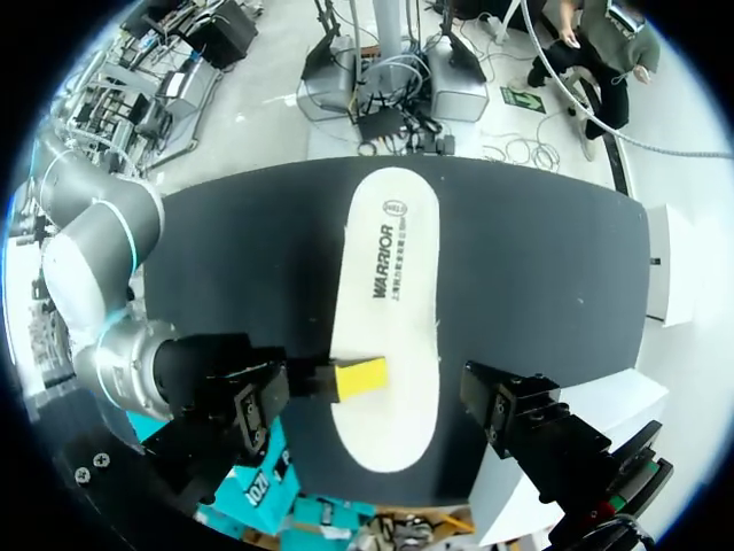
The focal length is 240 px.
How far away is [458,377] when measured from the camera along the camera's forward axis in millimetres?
330

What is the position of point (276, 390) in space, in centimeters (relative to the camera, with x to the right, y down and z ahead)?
(-3.9, 4.3, 8.5)

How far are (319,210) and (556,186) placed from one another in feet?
1.242

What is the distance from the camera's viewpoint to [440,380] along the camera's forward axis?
333 mm

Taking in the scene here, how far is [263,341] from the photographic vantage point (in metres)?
0.365

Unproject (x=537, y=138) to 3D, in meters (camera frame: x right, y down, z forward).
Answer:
(0.872, -0.767, 0.899)

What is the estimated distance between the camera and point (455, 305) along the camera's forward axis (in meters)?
0.322

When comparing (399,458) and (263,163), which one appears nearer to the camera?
(399,458)

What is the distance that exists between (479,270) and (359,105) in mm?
961

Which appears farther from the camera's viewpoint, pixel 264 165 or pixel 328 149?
pixel 264 165

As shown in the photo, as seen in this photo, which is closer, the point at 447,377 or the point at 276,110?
the point at 447,377

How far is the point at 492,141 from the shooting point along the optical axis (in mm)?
937

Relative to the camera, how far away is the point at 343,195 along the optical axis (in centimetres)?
32.9

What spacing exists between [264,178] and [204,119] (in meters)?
1.651

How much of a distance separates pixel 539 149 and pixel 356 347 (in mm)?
1366

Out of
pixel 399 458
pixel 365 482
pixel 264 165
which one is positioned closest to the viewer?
pixel 399 458

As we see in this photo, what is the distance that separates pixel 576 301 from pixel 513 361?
0.149m

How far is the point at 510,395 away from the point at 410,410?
0.123 metres

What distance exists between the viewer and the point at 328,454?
0.371m

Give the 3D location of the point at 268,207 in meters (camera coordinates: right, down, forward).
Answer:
(-0.165, -0.119, 0.345)

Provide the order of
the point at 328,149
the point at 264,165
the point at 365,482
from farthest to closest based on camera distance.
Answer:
the point at 264,165
the point at 328,149
the point at 365,482

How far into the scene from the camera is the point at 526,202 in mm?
295

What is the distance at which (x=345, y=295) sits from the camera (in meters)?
0.166
